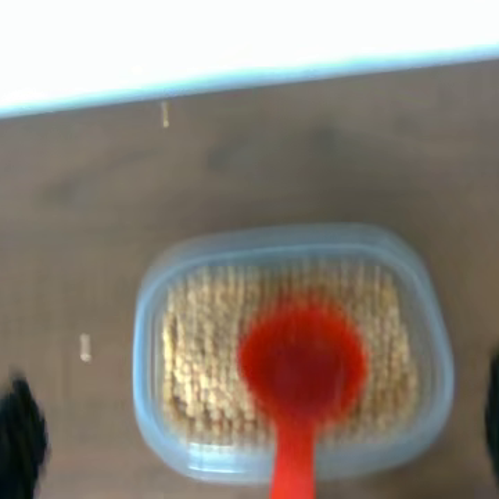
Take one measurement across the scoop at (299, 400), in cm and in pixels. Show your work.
Actual size ≈ 5.0 cm
Endpoints: (264, 409), (361, 386)
Size in pixels = √((361 - 264)² + (409 - 386)²) = 100 px
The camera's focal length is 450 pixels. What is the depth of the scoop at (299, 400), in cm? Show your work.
Distance = focal length · actual size / size in pixels = 450 · 5.0 / 100 = 22.5 cm
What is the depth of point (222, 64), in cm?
40.5
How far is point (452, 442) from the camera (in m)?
0.269
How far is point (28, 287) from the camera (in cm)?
32.8
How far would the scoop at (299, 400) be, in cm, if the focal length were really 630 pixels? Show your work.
Distance = focal length · actual size / size in pixels = 630 · 5.0 / 100 = 31.5 cm
